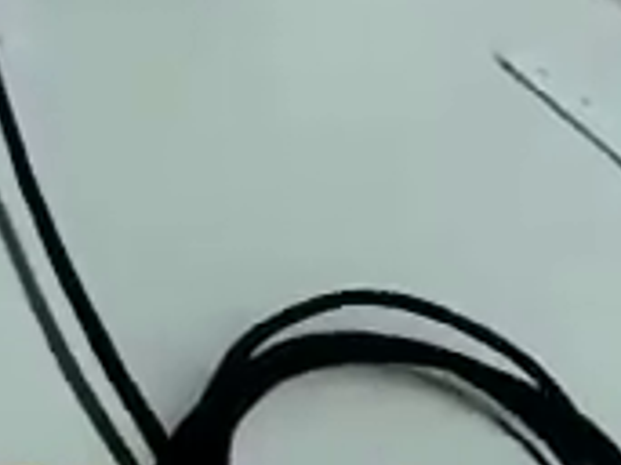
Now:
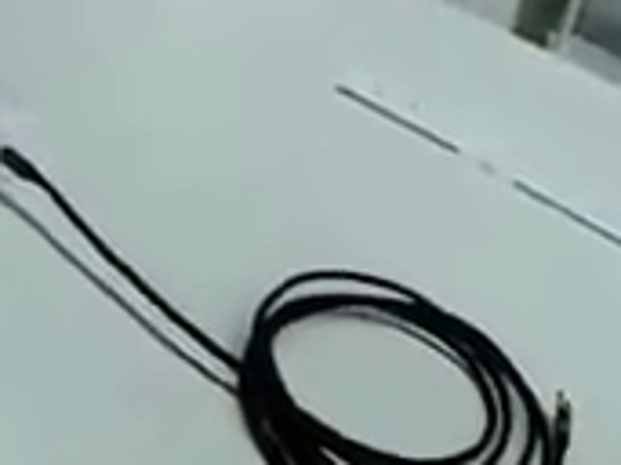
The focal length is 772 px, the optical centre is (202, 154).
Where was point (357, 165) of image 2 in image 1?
[496, 155]
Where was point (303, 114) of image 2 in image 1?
[439, 76]
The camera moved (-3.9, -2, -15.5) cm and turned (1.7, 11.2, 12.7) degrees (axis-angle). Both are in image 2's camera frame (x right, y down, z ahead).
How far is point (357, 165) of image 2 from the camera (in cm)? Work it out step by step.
Same point in image 1: (496, 155)
Lens distortion: too large to triangulate
Depth ~ 53.4 cm
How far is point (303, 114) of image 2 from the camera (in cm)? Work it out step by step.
Same point in image 1: (439, 76)
Lens distortion: too large to triangulate
Depth ~ 59.6 cm
